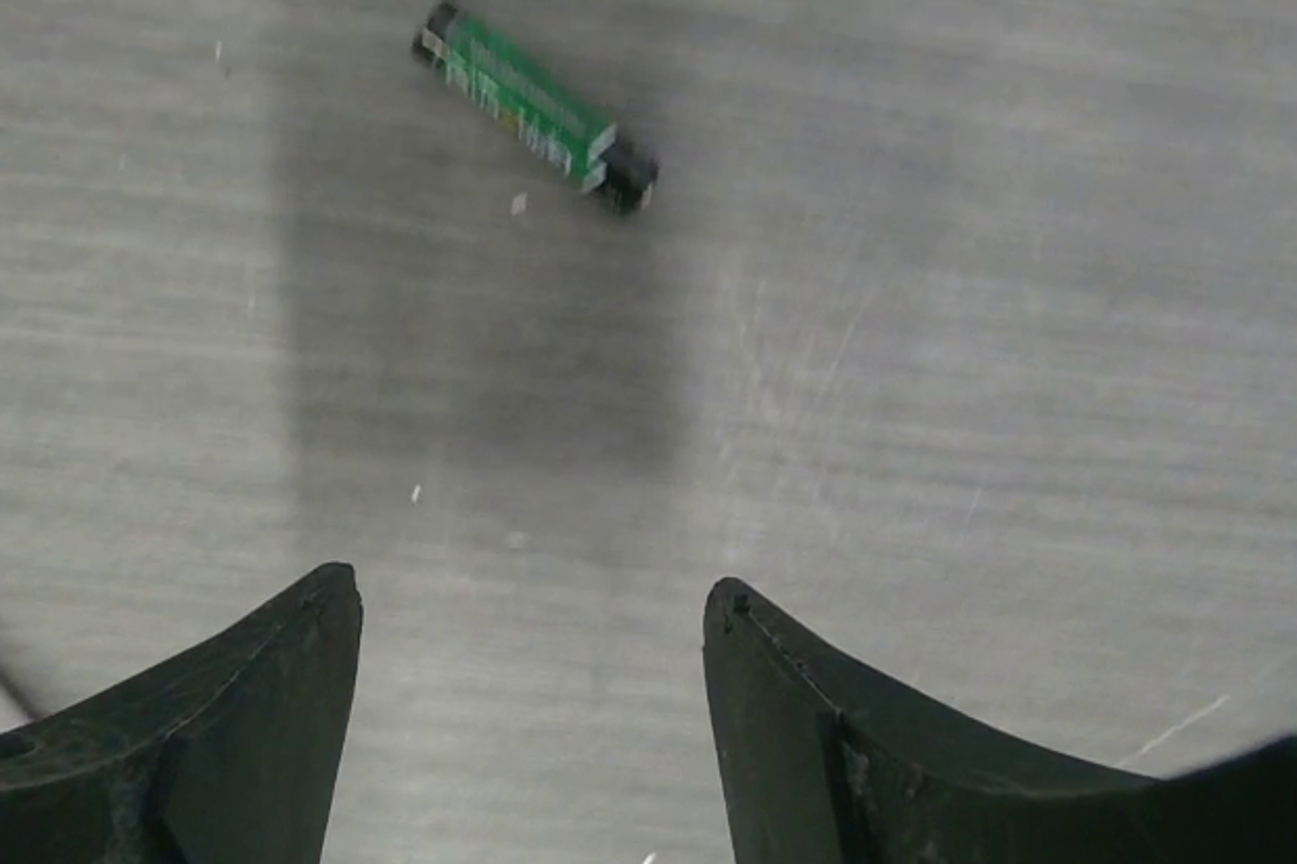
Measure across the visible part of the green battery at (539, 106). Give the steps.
Real size ~ 1.1 cm
Endpoints: (516, 136), (559, 82)
Size in the image = sqrt((559 - 516)**2 + (136 - 82)**2) = 69 px
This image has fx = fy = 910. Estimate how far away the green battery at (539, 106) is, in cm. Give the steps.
Depth = focal length * real size / size in the image = 910 * 1.1 / 69 = 14.5 cm
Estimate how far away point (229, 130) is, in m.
0.149
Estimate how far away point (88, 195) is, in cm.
15.3
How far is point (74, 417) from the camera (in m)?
0.169
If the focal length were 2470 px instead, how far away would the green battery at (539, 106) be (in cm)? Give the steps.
Depth = focal length * real size / size in the image = 2470 * 1.1 / 69 = 39.4 cm
